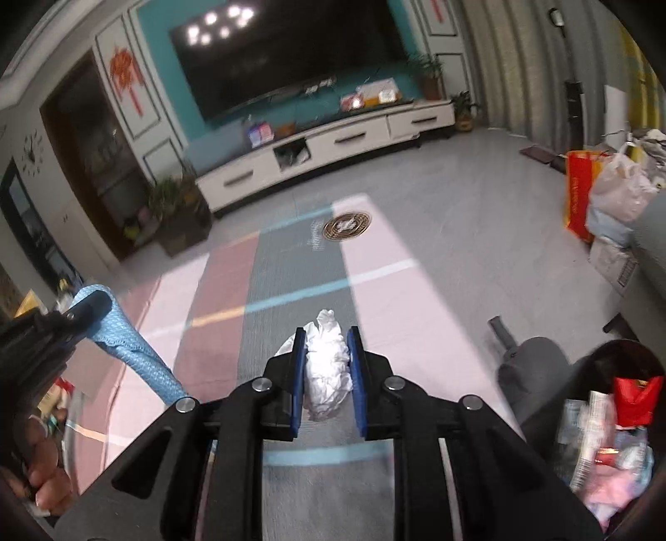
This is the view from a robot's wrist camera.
Question: What's the depth of point x=209, y=372 in this frame?
(a) 15.1 centimetres (b) 29.1 centimetres
Answer: b

Question: Looking at this photo, what's the depth of point x=146, y=105?
(a) 135.1 centimetres (b) 68.5 centimetres
Answer: a

Question: Tell me the distance between point x=200, y=381 and point x=362, y=375.
(a) 13.5 centimetres (b) 28.8 centimetres
Answer: b

Question: Depth reading at point x=533, y=192?
(a) 100.9 centimetres (b) 217.5 centimetres (c) 468.5 centimetres (d) 46.9 centimetres
Answer: a

Question: From the camera's viewpoint, is point x=179, y=184 closer in than point x=200, y=381?
(a) No (b) Yes
Answer: a

Question: distance camera point x=396, y=157
(a) 707.0 centimetres (b) 175.3 centimetres (c) 1419.8 centimetres (d) 352.0 centimetres
Answer: b

Question: How far is point x=362, y=375 from me, looking through this camera?
(a) 8.6 centimetres (b) 34.8 centimetres (c) 17.4 centimetres (d) 69.9 centimetres
Answer: a

Question: How distant is point x=209, y=372 from point x=146, y=105?
(a) 489.4 centimetres (b) 2282.5 centimetres (c) 226.6 centimetres (d) 1056.9 centimetres
Answer: c

